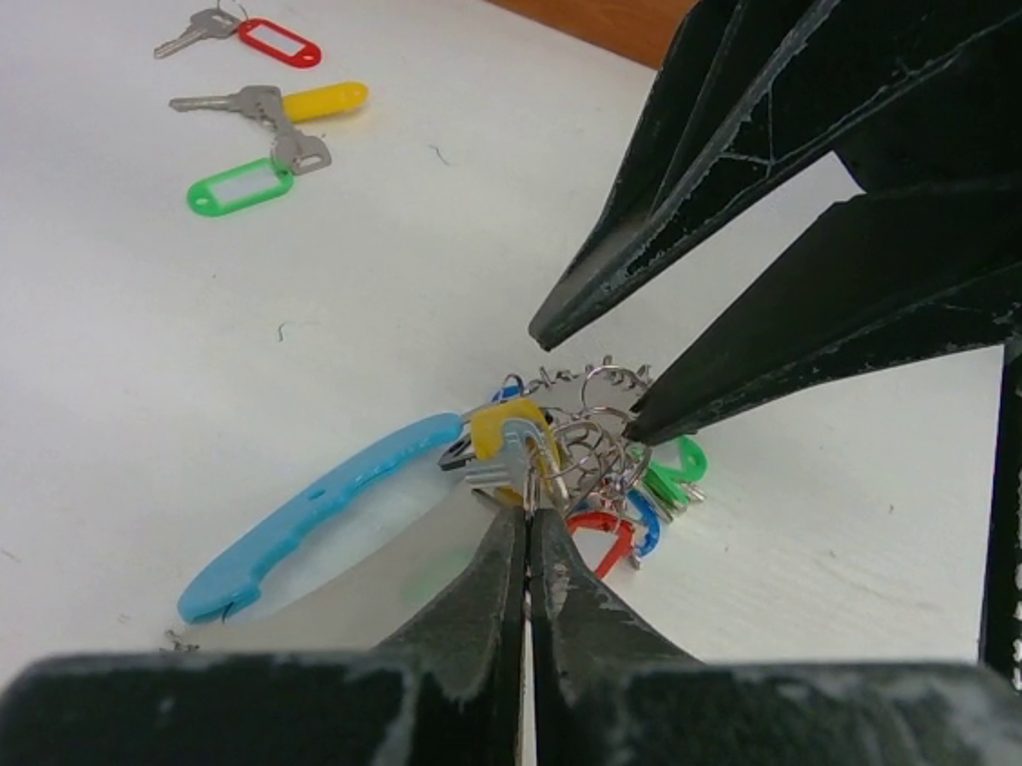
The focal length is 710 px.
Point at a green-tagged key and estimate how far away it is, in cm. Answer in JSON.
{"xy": [261, 180], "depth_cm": 32.5}
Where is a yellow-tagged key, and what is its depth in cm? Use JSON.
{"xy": [345, 96], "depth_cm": 35.6}
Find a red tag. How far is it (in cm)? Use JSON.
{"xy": [265, 35], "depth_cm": 38.2}
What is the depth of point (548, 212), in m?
0.351
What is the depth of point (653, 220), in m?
0.124
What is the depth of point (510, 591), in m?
0.098
